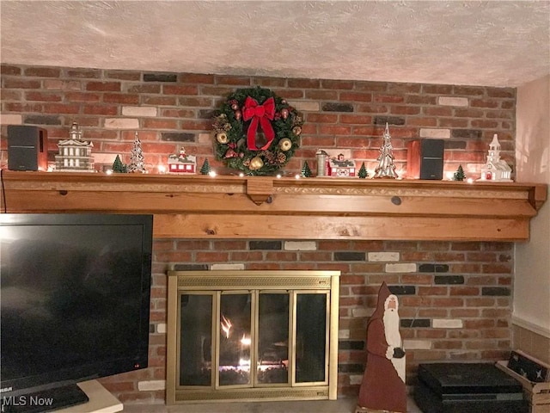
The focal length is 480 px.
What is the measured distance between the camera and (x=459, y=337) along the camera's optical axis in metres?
2.82

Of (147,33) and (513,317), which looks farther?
(513,317)

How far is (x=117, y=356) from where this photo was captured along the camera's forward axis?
219 centimetres

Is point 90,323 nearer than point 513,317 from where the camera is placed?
Yes

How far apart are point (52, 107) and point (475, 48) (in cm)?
214

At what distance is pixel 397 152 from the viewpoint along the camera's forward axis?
2.74 meters

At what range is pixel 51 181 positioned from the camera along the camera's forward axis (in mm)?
2350

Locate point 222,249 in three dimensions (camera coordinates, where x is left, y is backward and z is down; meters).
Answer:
(0.30, -2.69, 0.24)

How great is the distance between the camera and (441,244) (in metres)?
2.81

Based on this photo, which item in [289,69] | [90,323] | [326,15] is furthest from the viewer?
[289,69]

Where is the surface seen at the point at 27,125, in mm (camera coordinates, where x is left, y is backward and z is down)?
(1293, -2484, -424)

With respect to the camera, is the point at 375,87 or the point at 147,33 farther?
the point at 375,87

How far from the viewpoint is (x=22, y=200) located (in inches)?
92.7

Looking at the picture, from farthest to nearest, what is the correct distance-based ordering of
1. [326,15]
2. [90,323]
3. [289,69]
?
[289,69], [90,323], [326,15]

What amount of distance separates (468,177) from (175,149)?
1.70m

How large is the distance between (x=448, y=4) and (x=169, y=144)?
157cm

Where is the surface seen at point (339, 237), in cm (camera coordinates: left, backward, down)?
(-35, -258, 17)

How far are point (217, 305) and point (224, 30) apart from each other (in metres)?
1.46

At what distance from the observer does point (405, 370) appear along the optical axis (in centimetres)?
263

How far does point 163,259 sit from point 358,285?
112 cm

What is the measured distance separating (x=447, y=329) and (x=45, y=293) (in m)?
2.17

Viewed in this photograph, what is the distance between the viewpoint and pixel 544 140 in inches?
101

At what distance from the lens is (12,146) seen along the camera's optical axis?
236 centimetres
